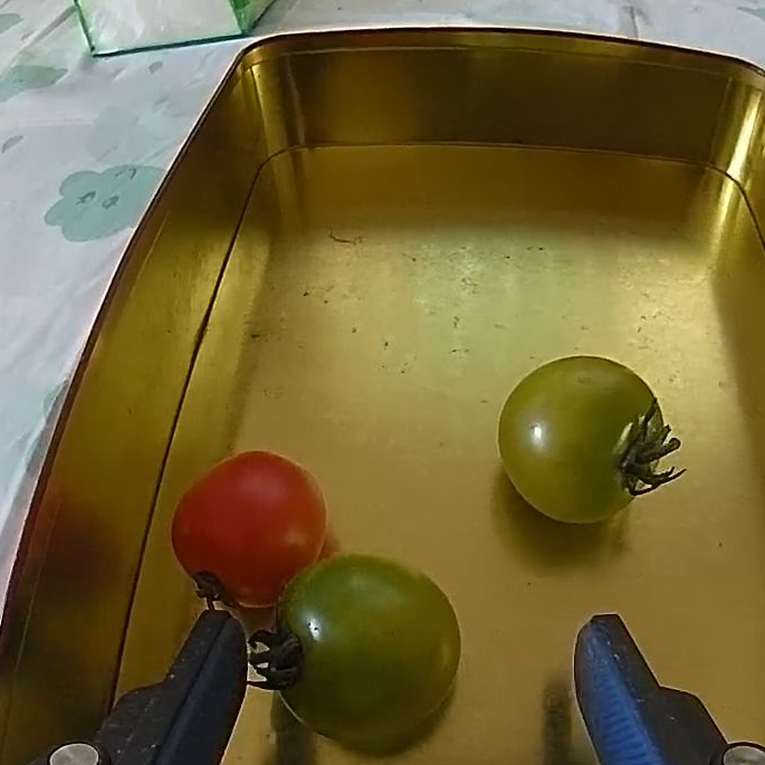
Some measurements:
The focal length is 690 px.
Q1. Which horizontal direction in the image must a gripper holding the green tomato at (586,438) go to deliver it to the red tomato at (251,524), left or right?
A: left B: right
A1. A

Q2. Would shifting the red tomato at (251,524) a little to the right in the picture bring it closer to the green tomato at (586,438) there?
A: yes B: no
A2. A

